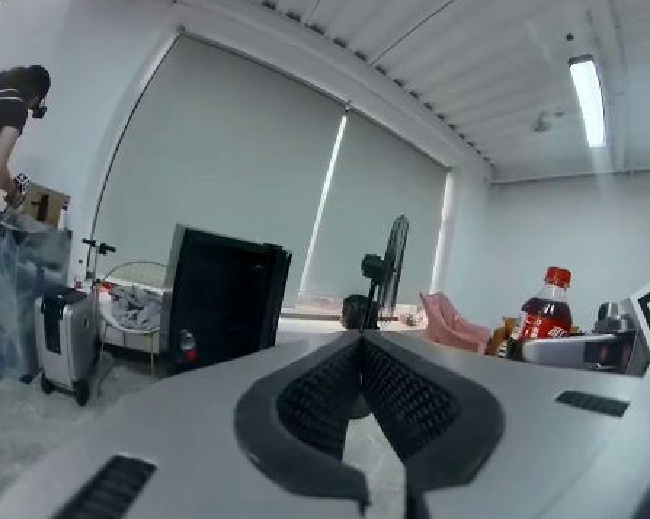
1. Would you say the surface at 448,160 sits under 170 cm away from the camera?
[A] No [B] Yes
A
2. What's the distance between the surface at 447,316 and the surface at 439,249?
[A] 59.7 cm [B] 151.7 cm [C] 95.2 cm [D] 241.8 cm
C
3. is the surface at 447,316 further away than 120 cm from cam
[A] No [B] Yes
B
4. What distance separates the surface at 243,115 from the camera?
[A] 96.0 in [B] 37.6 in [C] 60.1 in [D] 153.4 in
C
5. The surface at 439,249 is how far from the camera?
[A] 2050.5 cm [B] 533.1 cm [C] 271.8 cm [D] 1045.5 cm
C
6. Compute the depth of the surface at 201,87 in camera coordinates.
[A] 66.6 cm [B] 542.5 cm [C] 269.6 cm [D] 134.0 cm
D
